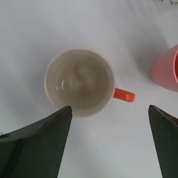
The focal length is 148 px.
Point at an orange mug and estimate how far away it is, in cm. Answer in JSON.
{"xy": [79, 82], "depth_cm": 26.6}
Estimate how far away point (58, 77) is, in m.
0.21
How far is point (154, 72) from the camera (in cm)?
26.1
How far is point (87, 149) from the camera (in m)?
0.28
